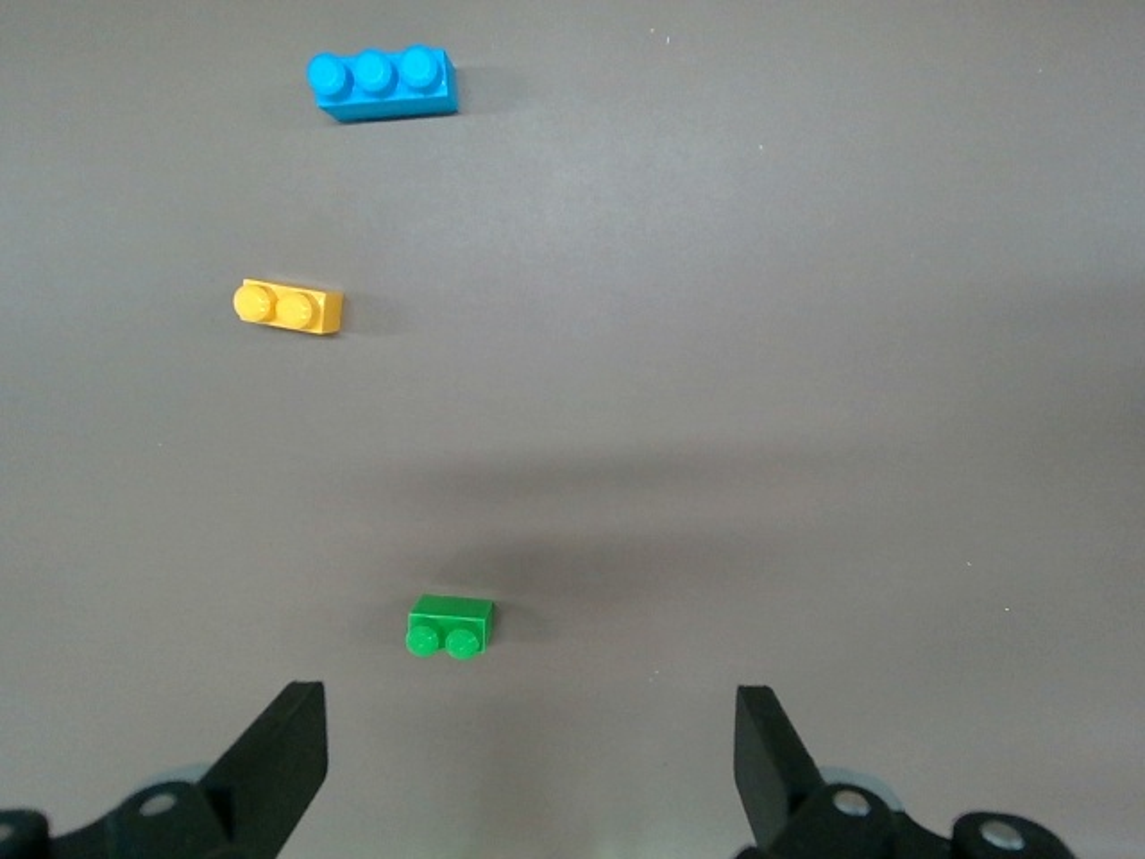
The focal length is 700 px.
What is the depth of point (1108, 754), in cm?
60.5
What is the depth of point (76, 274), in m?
0.545
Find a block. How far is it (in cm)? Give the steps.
Location: (371, 85)
Opposite edges: (314, 89), (455, 77)
Apparent size = √((455 − 314)² + (89 − 77)²) = 142 px
Real size ≈ 9.7 cm
Depth = focal length × real size / apparent size = 700 × 9.7 / 142 = 47.8 cm
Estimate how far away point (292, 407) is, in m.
0.563
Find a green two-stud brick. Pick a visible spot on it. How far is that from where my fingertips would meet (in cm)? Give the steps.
Where the fingertips would meet: pixel (534, 699), depth ≈ 16.4 cm
Green two-stud brick: pixel (455, 625), depth ≈ 55.4 cm
Forward = object depth − fingertip depth = 55.4 − 16.4 = 39.0 cm
Right of the fingertips ≈ -8.8 cm
Down from the fingertips ≈ 8.8 cm
Straight-line distance = √(forward² + right² + down²) = √(39.0² + (-8.8)² + 8.8²) = 40.9 cm
